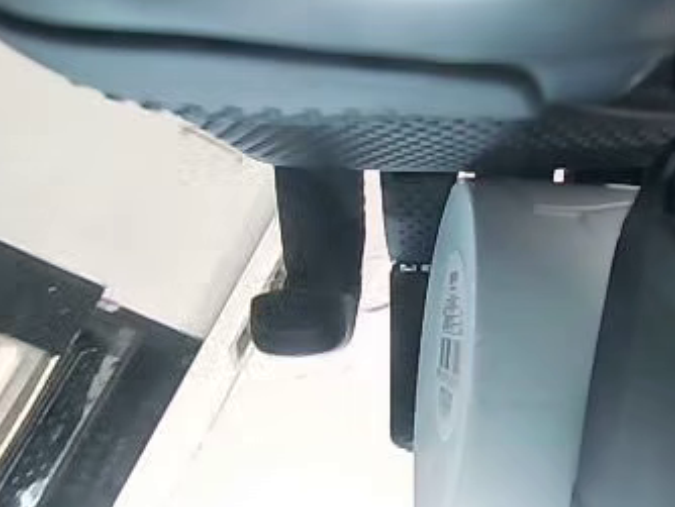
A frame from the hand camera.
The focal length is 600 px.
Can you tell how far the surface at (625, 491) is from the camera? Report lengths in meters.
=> 0.056 m.
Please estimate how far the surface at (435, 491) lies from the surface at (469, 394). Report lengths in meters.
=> 0.026 m.
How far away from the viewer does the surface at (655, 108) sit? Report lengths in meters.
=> 0.064 m.
